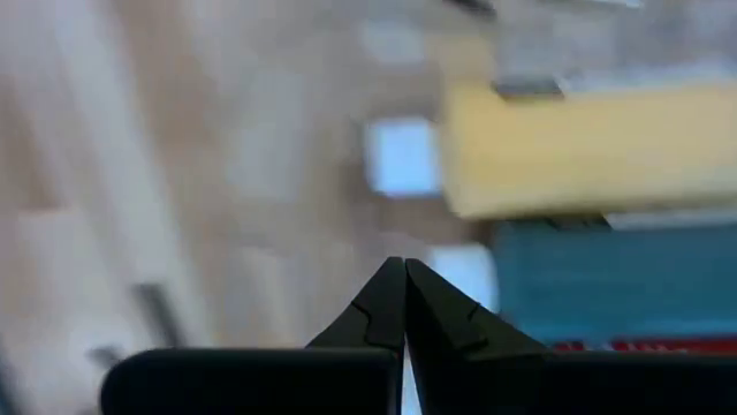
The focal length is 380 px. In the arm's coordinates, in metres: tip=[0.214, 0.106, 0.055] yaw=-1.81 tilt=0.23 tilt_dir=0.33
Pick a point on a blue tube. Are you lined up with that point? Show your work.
Blue tube: pixel (610, 277)
Spot straight below the gripper: (409, 223)
Error right in the image ≈ 0.084 m
Error up in the image ≈ -0.016 m
Image right, in the arm's axes = (cos(yaw), sin(yaw)) = (cos(-1.81), sin(-1.81)) = (-0.237, -0.972)
Image up, in the arm's axes = (-sin(yaw), cos(yaw)) = (0.972, -0.237)
Move = error right * image right + error up * image up = 0.084 * (-0.237, -0.972) + (-0.016) * (0.972, -0.237) = (-0.035, -0.078) m
Target = tip + move = (0.214, 0.106) + (-0.035, -0.078) = (0.179, 0.028) m
Length of the move = sqrt((-0.035)^2 + (-0.078)^2) = 0.085 m
Lined up (within 0.02 m)? 0.085 >= 0.02, so no
